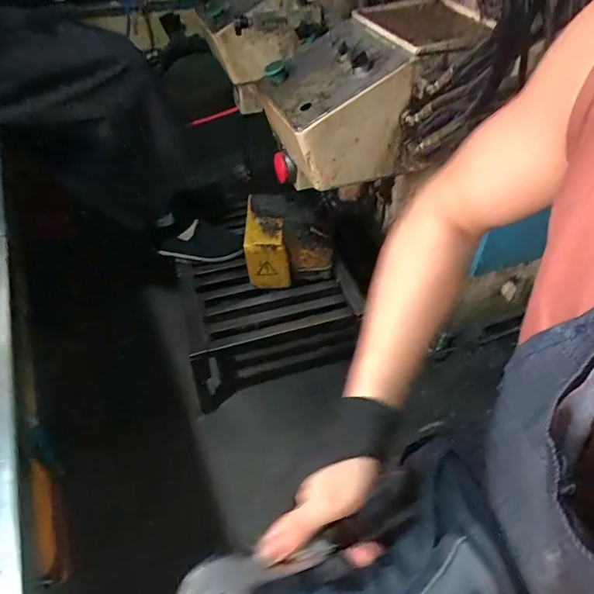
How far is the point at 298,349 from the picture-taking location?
133.2cm

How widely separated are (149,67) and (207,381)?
97.4cm

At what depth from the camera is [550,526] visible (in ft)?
1.059

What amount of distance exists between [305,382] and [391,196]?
0.571m

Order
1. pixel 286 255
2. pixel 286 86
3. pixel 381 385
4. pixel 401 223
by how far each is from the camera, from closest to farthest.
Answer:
pixel 381 385 → pixel 401 223 → pixel 286 86 → pixel 286 255

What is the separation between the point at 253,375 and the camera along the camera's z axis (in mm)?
1308

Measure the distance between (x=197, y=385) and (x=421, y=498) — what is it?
89.9 centimetres

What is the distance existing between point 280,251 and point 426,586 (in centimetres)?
86.0

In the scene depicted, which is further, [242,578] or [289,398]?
[289,398]

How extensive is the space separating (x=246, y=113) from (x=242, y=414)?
858 mm

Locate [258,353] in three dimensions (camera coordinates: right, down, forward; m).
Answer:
(-0.106, 0.156, 1.288)

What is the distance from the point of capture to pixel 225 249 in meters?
1.413

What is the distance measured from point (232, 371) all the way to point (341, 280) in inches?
15.24

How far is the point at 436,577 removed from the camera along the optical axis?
0.373 metres

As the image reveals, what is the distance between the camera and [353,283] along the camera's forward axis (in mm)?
1237

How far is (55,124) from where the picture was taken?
0.931 meters

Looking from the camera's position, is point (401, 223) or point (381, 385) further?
point (401, 223)

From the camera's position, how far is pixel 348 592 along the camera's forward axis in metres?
0.370

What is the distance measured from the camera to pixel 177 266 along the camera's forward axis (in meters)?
1.269

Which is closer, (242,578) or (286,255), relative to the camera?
(242,578)

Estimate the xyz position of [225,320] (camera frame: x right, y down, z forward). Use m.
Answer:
(-0.180, 0.059, 1.165)

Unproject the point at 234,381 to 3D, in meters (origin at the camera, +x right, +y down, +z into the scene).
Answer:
(-0.172, 0.232, 1.282)

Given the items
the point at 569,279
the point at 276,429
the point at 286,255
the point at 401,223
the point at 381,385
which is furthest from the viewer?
the point at 276,429
